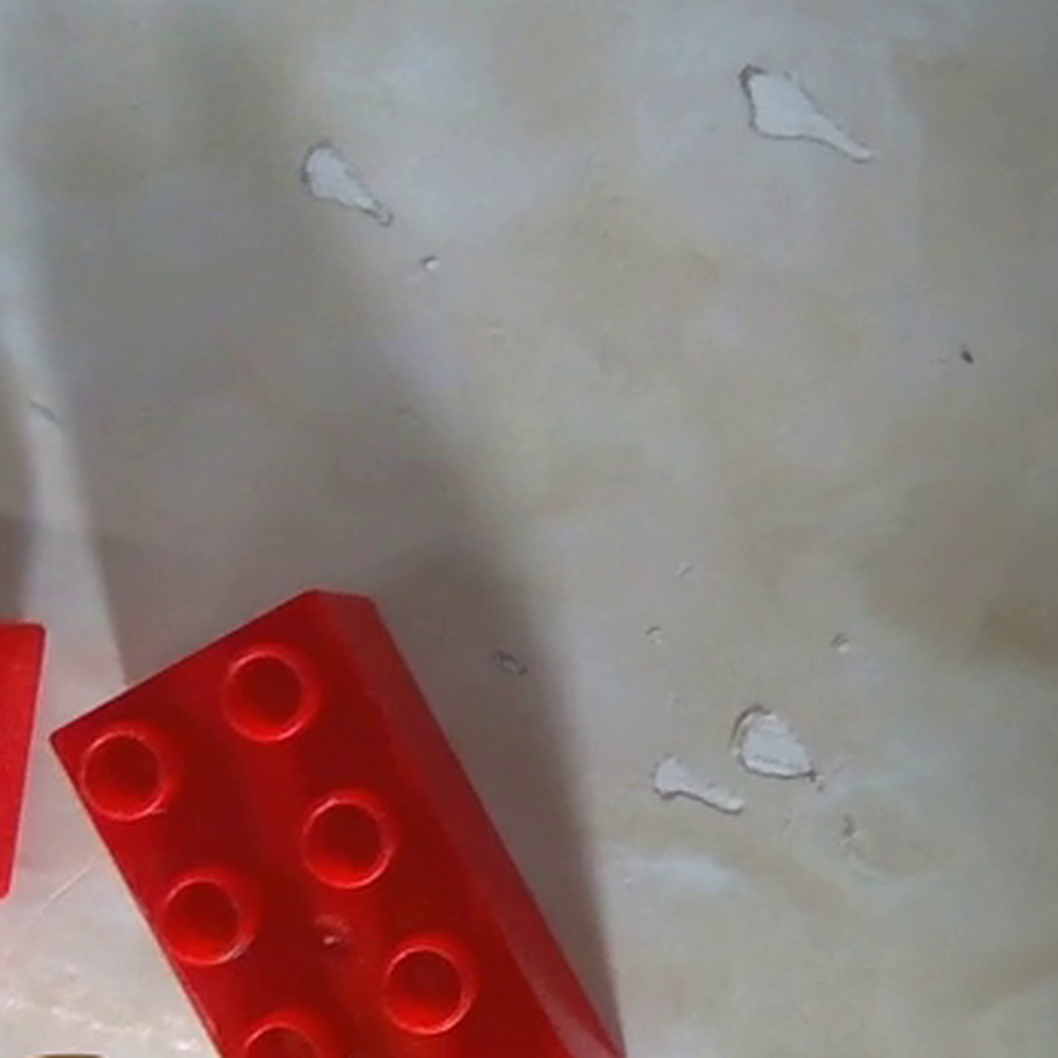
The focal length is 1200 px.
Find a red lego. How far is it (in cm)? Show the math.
Position in the image: (419, 1050)
Endpoints: (199, 1009), (502, 844)
Apparent size = sqrt((502 - 199)**2 + (1009 - 844)**2) = 345 px
Real size ~ 3.4 cm
Depth = focal length * real size / apparent size = 1200 * 3.4 / 345 = 11.8 cm
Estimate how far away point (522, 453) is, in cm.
13.6
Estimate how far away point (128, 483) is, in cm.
13.7
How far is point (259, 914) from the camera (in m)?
0.12
